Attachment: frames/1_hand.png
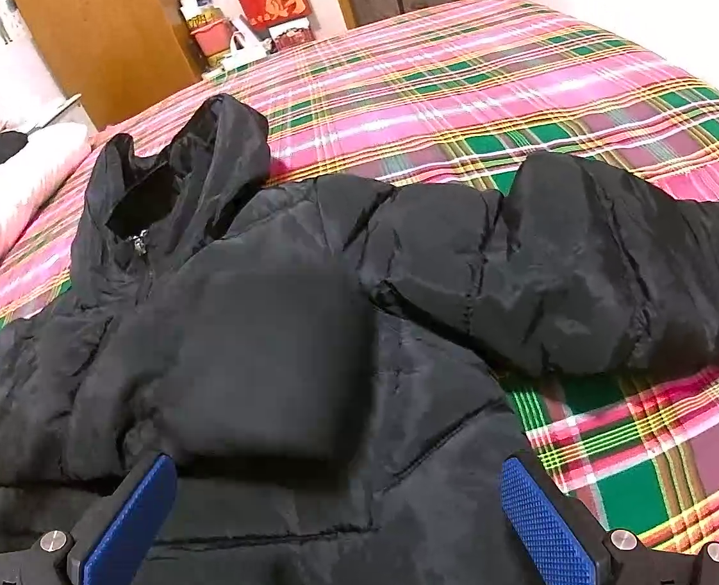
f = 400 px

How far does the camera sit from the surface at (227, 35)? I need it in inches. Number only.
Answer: 76.0
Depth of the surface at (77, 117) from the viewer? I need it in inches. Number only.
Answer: 49.7
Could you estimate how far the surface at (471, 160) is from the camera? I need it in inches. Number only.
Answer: 14.1
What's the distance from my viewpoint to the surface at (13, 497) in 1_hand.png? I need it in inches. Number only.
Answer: 7.4
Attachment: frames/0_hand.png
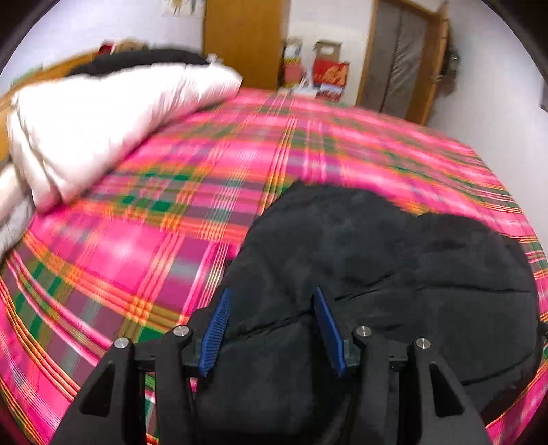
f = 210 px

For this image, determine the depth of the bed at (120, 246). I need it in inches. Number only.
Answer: 8.7
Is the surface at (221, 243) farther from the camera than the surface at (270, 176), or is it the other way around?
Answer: surface at (270, 176)
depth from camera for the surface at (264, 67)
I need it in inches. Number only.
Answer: 59.4
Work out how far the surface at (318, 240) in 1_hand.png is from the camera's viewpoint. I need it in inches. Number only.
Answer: 10.9
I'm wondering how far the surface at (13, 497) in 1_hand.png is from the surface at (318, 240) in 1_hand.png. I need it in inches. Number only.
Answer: 12.6
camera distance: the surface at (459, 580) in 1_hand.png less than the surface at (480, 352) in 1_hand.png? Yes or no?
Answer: yes
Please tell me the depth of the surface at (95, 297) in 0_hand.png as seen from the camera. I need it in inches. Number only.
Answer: 6.8
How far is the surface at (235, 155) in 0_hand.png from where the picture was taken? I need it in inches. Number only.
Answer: 15.3
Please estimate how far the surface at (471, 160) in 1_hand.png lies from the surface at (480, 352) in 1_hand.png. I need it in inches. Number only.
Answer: 9.0
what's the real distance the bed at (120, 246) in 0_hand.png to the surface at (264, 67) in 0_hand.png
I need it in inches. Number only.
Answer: 80.7
